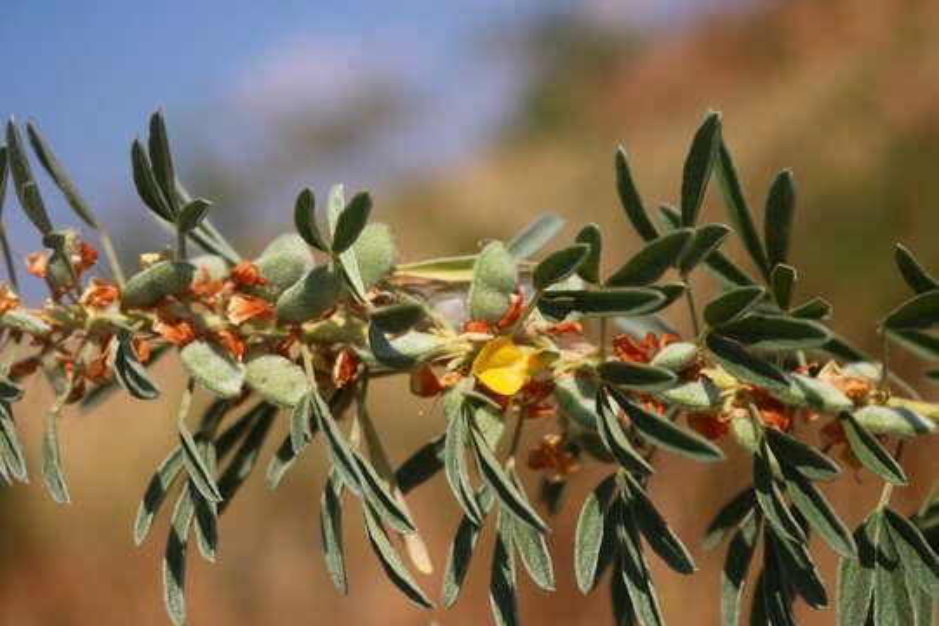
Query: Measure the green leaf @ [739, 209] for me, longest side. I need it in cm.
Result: 2.2 centimetres
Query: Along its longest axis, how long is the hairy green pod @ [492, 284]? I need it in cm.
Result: 1.1 centimetres
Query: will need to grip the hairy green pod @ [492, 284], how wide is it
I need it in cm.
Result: 0.6 centimetres
